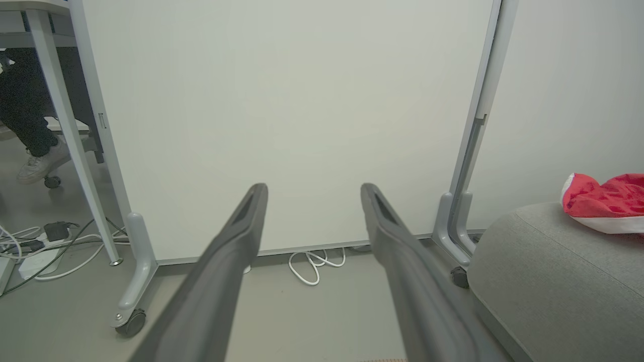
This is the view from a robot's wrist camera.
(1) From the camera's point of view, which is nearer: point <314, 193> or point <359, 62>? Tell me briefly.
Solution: Of point <314, 193> and point <359, 62>, the lower depth value goes to point <359, 62>.
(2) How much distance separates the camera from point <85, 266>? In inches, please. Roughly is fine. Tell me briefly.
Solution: Point <85, 266> sits 31 in from the camera.
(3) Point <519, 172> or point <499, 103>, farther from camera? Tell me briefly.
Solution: Between point <519, 172> and point <499, 103>, the object deeper in the scene is point <519, 172>.
